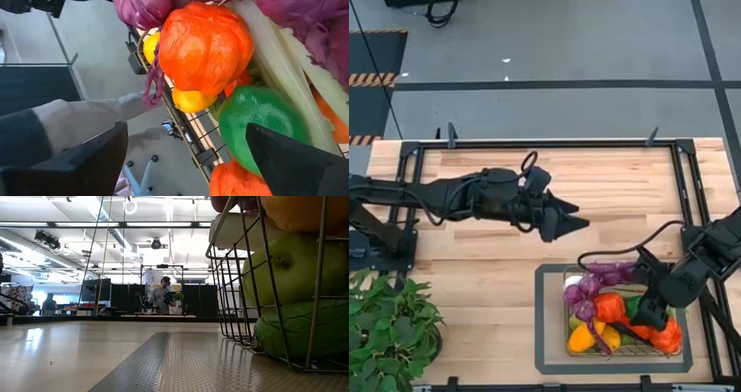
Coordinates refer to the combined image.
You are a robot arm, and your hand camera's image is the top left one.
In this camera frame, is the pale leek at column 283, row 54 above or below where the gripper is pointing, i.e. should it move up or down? up
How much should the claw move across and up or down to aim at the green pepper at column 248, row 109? right by 1.6 in; up by 0.3 in
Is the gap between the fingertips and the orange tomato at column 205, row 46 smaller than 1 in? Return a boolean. false
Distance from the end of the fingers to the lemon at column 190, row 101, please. about 4.4 in
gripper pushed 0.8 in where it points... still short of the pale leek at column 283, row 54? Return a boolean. true
